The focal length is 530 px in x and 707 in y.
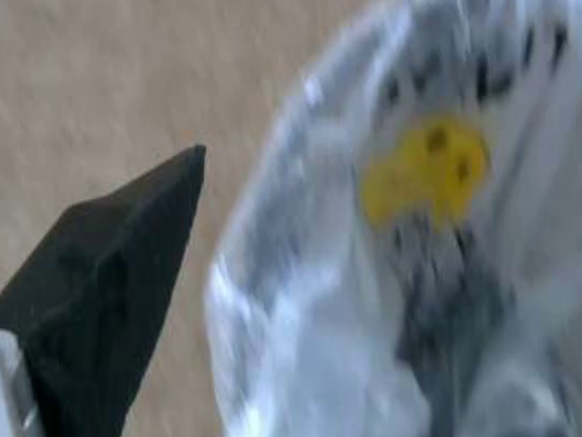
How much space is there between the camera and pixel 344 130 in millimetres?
213

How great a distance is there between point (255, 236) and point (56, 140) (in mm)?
391

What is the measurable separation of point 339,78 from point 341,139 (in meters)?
0.019

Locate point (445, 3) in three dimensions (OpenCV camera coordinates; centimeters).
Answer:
(6.5, -6.8, 21.1)

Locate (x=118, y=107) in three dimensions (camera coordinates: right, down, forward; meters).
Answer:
(-0.162, -0.081, 0.529)

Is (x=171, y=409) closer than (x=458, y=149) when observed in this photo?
No

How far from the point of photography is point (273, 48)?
1.723ft

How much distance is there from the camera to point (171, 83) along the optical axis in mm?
529

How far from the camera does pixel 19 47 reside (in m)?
0.561

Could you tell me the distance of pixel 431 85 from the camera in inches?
9.63

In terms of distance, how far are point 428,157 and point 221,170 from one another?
254 mm

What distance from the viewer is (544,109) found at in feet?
0.830

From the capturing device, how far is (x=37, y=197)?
0.515 meters

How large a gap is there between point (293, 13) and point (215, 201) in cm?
16.6

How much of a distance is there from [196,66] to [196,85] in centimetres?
1.7

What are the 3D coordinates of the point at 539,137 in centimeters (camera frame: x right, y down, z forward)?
(13.5, -3.3, 26.9)

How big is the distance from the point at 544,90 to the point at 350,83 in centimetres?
10.8

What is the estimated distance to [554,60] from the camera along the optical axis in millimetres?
230

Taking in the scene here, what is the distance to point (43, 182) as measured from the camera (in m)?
0.518
